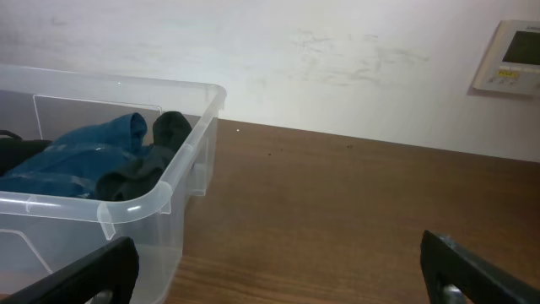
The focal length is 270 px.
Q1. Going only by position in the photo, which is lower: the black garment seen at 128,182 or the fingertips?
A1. The fingertips are lower in the photo.

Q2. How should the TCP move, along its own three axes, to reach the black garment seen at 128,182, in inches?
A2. Shift 4.9 inches to the left, 2.2 inches down and 5.4 inches forward.

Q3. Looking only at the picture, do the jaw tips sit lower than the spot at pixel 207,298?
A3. No.

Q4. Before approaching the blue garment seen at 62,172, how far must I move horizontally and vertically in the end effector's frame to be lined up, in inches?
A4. In the end effector's frame, pointing the fingers straight at the blue garment seen at 62,172 calls for a shift of 9.0 inches to the left and 3.0 inches down.

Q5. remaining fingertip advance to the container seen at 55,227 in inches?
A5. The container: 2.8 inches.

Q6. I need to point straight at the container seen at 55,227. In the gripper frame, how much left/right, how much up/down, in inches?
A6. To center the container seen at 55,227 on the tool axis, the gripper moves 5.6 inches to the left and 2.0 inches down.

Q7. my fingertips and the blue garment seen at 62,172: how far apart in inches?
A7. The gap is 12.1 inches.

